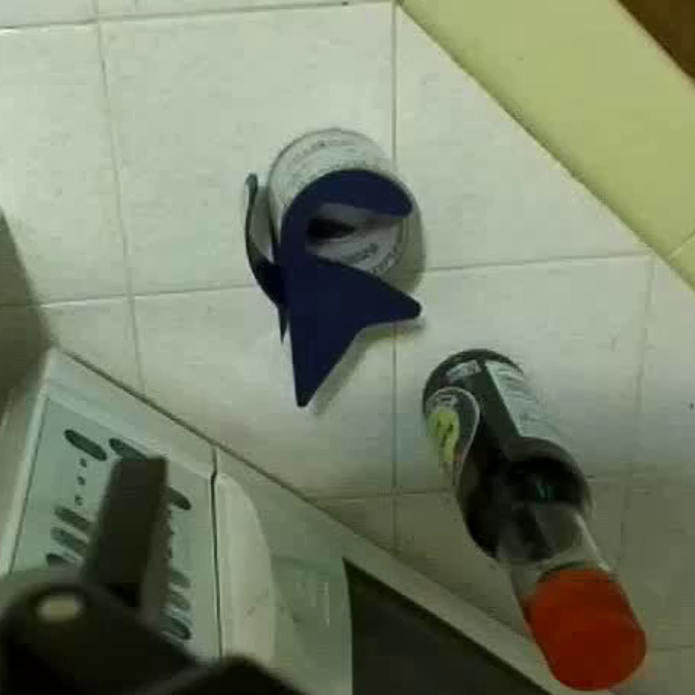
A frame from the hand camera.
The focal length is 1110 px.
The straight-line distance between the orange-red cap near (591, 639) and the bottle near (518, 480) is 78mm.
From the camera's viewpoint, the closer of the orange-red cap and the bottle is the orange-red cap.
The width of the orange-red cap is 30mm.
